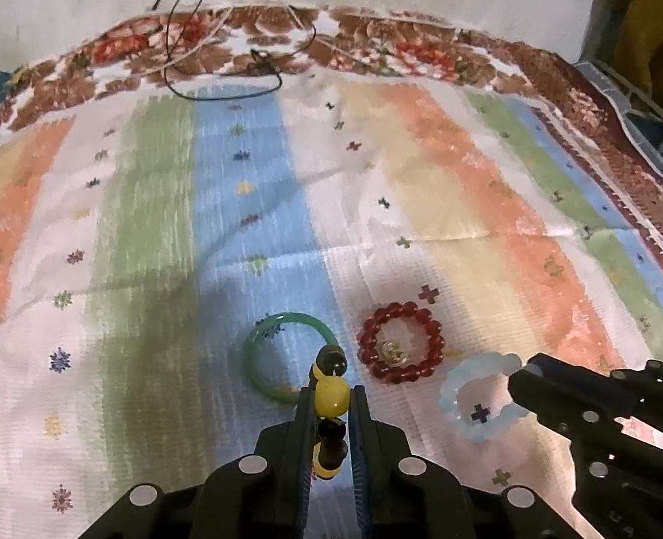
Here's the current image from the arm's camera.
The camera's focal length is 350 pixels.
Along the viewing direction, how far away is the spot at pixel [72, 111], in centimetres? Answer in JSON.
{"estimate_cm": 45.7}

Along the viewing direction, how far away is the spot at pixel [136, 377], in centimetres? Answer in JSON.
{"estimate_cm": 23.1}

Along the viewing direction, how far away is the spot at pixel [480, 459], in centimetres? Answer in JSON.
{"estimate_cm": 22.4}

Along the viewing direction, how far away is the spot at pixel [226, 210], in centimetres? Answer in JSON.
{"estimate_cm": 34.8}

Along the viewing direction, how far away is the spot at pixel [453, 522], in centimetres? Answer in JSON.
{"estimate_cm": 5.2}

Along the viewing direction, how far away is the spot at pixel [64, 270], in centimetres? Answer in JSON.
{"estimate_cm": 27.7}

